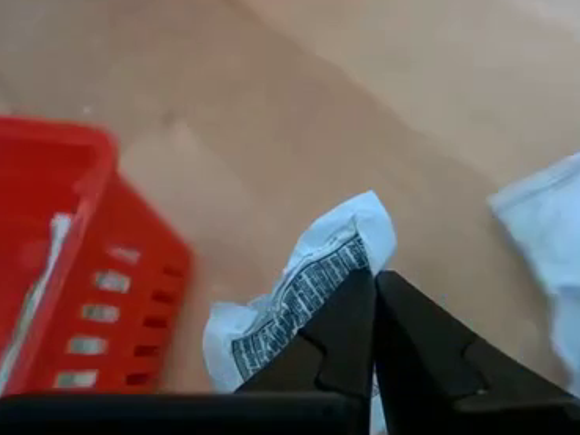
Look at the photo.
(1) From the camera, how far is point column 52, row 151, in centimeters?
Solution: About 12 centimeters from the camera.
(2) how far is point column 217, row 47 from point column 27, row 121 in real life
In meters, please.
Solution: Somewhere around 0.09 meters.
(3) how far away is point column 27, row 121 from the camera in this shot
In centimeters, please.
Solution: Around 12 centimeters.
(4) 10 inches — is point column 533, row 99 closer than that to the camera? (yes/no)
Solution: Yes
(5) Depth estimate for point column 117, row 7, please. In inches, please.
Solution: 9 inches or so.
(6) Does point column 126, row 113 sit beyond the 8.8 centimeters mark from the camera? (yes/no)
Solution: Yes
